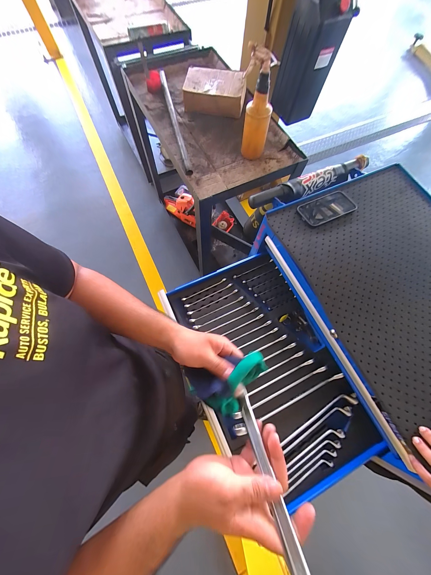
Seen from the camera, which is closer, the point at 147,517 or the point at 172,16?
the point at 147,517

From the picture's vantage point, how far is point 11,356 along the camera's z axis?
0.568 feet

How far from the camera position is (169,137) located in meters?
0.852

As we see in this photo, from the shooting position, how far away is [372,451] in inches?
20.08

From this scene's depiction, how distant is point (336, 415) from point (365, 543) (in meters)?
1.379

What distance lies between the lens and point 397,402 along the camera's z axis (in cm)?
41.1

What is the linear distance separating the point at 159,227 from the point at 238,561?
209.3 cm

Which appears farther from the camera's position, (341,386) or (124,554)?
(341,386)

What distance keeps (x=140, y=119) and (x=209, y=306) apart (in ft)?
3.875

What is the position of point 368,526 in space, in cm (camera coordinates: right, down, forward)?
(88.0, 137.5, 120.7)

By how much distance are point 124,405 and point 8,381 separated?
0.500ft

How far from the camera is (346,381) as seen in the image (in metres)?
0.549

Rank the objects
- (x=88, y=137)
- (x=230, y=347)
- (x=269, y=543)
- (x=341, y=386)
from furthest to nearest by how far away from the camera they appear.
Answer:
(x=88, y=137) > (x=341, y=386) > (x=230, y=347) > (x=269, y=543)

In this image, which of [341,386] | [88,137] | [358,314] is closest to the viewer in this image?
[358,314]

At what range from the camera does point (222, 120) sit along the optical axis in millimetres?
932

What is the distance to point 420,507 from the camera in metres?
1.161

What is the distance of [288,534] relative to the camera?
0.705 feet

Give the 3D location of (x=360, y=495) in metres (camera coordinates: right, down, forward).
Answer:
(0.894, 1.284, 1.297)

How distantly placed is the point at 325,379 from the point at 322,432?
12.5 cm

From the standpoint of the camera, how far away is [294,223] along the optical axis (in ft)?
1.756

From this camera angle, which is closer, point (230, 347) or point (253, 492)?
point (253, 492)

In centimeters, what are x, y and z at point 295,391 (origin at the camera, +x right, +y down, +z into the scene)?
(20.9, 27.5, 55.2)

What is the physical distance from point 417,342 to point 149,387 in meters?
0.562
